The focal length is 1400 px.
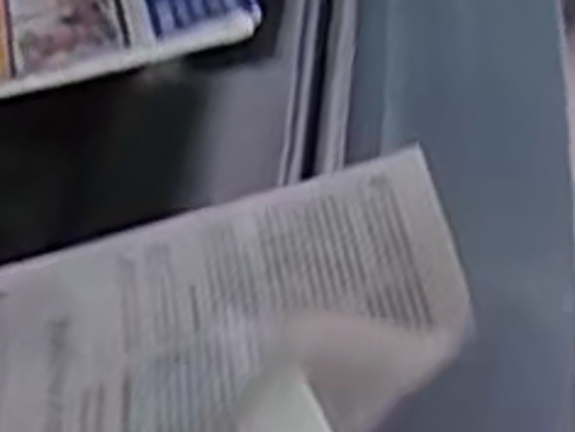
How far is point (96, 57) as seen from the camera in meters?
0.686

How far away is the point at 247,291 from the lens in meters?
0.543

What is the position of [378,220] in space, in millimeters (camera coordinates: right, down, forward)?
(35, 2, 541)

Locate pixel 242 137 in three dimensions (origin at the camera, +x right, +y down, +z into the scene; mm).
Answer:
(-23, -39, 708)

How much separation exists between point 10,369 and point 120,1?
0.865ft

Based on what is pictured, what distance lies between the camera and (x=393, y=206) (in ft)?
1.776

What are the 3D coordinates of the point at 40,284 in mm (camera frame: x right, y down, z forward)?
(-99, 27, 567)

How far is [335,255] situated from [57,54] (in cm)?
22.5

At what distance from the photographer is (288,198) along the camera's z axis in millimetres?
564

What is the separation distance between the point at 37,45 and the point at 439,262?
0.963ft

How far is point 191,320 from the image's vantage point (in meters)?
0.534

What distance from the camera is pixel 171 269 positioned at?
21.74 inches

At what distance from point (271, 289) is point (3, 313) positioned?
0.108 meters

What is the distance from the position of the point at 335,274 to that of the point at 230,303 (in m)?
0.041

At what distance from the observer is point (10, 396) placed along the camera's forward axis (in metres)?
0.525

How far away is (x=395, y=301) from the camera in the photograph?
512mm

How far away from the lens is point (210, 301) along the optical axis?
21.12 inches
